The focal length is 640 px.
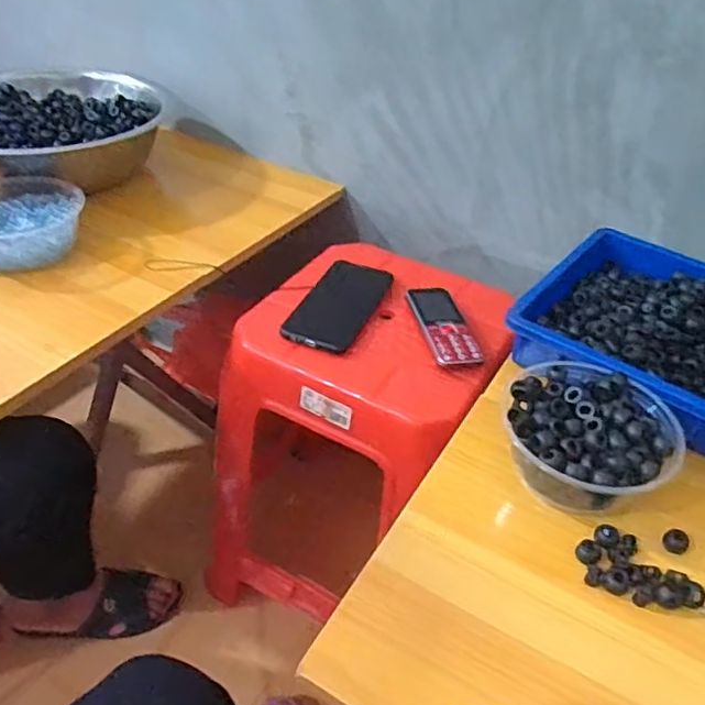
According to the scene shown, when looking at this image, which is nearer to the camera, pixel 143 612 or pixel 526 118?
pixel 526 118

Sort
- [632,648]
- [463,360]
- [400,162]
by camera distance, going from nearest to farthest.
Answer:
[632,648] < [463,360] < [400,162]

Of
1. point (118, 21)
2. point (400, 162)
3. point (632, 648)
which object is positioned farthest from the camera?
point (118, 21)

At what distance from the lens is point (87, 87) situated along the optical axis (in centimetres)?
96.4

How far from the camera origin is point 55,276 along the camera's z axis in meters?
0.712

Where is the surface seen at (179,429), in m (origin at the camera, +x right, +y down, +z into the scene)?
(-0.330, 0.147, 1.222)

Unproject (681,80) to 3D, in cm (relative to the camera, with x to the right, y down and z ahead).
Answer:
(34.0, -28.1, 65.3)

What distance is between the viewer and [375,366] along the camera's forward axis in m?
0.676

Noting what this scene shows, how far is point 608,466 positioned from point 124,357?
73.4cm

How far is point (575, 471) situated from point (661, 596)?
98 mm

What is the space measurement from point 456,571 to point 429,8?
642 mm

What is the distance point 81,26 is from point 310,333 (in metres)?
0.815

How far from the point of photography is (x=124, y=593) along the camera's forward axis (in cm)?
93.9

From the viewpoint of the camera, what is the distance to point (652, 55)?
65.3 cm

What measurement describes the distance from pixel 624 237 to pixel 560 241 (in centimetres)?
8.9

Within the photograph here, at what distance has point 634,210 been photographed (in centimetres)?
72.8

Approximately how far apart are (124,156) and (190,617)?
671 millimetres

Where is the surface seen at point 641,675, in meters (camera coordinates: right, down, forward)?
(0.185, 0.206, 0.405)

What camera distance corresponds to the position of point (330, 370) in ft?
2.204

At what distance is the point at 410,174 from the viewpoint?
87.8cm

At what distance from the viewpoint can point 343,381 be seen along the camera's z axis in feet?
2.175

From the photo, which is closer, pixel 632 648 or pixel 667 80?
pixel 632 648

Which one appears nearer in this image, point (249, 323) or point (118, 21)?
point (249, 323)
